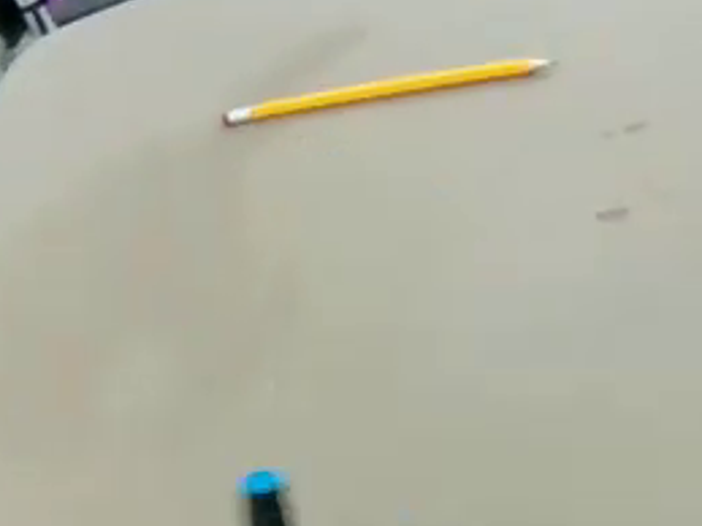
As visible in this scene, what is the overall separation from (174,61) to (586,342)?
0.38 m

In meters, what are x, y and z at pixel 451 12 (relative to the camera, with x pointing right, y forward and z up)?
(0.055, 0.548, 0.143)

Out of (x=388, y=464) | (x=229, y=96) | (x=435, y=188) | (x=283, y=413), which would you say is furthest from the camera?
(x=229, y=96)

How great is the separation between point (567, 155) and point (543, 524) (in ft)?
0.60

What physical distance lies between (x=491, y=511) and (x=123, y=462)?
15.5cm

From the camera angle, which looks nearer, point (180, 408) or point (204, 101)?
point (180, 408)

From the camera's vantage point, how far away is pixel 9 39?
2.78 metres

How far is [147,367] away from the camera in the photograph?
0.41 meters

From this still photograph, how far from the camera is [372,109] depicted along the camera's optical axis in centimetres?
50.0

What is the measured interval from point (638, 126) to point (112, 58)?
0.39 m

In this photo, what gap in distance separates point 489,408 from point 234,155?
0.763 feet

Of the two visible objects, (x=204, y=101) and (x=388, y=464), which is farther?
(x=204, y=101)

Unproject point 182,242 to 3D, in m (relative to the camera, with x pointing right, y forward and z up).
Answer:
(-0.081, 0.472, 0.011)

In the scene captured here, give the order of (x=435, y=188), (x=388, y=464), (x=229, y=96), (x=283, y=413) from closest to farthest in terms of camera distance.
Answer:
1. (x=388, y=464)
2. (x=283, y=413)
3. (x=435, y=188)
4. (x=229, y=96)

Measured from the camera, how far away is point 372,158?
46.9cm

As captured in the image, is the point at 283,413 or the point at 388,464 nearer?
the point at 388,464

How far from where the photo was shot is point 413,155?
45.8cm

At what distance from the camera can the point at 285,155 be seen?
49.6cm

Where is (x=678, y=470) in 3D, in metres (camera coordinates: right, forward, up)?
(0.103, 0.292, -0.064)

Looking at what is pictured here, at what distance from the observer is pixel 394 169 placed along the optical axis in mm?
456

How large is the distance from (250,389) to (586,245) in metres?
0.14

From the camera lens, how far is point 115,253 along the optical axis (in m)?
0.48

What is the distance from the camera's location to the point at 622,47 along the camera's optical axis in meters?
0.47
